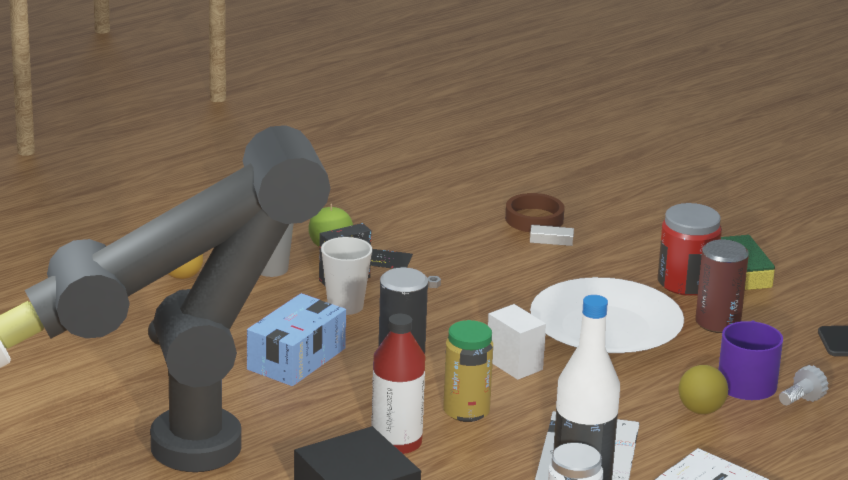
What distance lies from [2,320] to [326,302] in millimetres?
537

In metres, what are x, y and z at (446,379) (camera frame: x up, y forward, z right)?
(-0.186, 3.021, 0.030)

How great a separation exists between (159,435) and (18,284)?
52.3 cm

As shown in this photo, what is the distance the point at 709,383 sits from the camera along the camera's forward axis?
119.47 inches

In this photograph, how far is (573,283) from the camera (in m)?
3.345

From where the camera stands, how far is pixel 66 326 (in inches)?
110.30

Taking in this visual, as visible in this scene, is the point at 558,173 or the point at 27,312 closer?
the point at 27,312

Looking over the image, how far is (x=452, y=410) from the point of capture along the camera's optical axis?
3029 mm

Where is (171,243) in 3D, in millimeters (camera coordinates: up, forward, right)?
(-4, 2793, -311)

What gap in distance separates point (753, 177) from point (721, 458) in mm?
872

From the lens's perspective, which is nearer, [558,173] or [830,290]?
[830,290]

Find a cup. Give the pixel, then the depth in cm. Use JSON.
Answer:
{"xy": [346, 272], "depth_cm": 324.3}

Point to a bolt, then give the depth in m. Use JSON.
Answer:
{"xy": [806, 386], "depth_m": 3.088}

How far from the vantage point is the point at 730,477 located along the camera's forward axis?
9.264 feet

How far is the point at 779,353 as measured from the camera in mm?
3099

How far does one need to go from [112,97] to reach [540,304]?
102.3 cm

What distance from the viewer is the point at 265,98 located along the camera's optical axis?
396.1 centimetres

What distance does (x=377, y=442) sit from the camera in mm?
2877

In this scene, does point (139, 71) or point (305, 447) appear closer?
point (305, 447)
